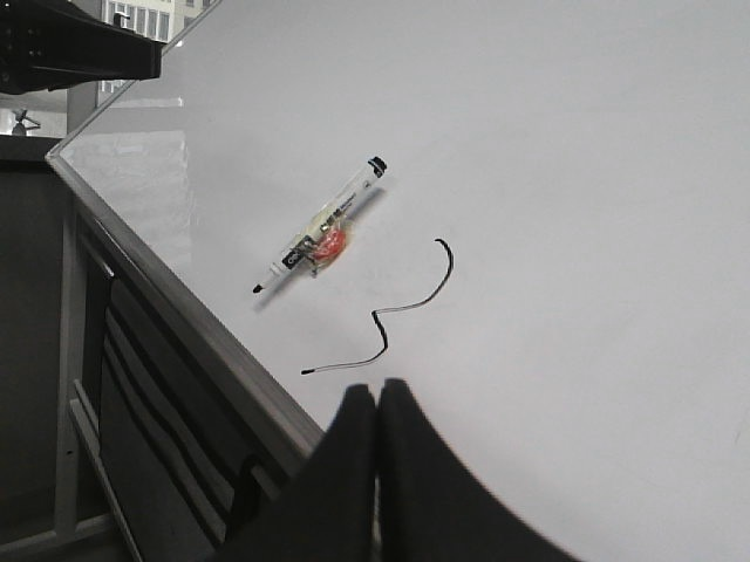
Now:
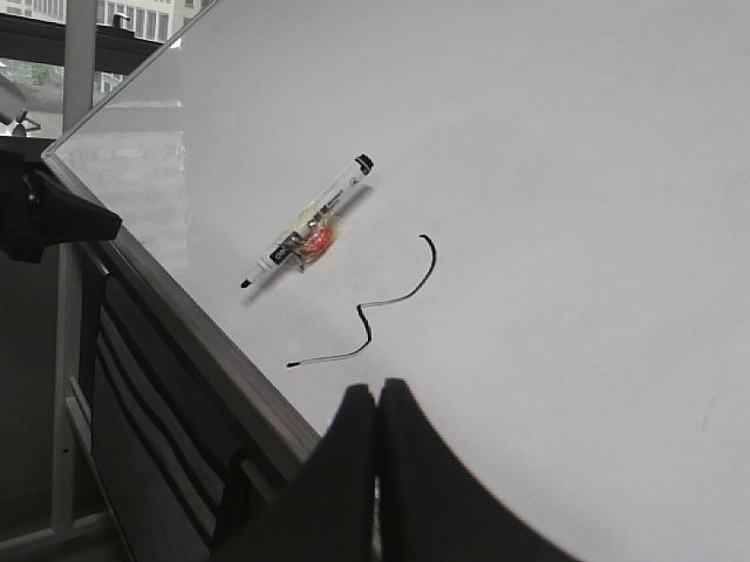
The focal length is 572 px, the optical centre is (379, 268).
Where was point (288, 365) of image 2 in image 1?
[303, 373]
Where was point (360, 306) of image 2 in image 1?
[375, 312]
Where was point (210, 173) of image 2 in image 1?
[218, 175]
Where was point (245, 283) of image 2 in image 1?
[257, 288]
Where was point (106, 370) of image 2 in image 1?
[111, 373]
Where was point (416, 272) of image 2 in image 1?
[433, 277]
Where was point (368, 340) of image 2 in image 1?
[384, 346]
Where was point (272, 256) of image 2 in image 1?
[284, 261]
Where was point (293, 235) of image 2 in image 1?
[306, 240]
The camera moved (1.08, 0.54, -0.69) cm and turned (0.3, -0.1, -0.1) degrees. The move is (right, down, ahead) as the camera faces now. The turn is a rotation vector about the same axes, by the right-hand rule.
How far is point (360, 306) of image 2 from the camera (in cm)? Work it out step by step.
Same point in image 1: (375, 312)
Lens distortion: small
Without the rotation = (375, 312) rotated by (-0.3, 0.1, 0.1) degrees = (376, 315)
Parallax in x = 376 - 360 = 16 px
Pixels from centre = 376 - 379 = -3 px
Depth = (focal length * move right - pixels from centre * move ahead) / parallax = (572 * 1.08 - (-3) * (-0.69)) / 16 = (617.76 - 2.07) / 16 = 615.69 / 16 = 38.5 cm
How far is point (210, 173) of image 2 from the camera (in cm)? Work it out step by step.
Same point in image 1: (218, 175)
Lens distortion: small
Without the rotation = (218, 175) rotated by (-0.3, 0.1, 0.1) degrees = (219, 178)
Parallax in x = 219 - 210 = 9 px, too small to triangulate
Depth: about 58.7 cm
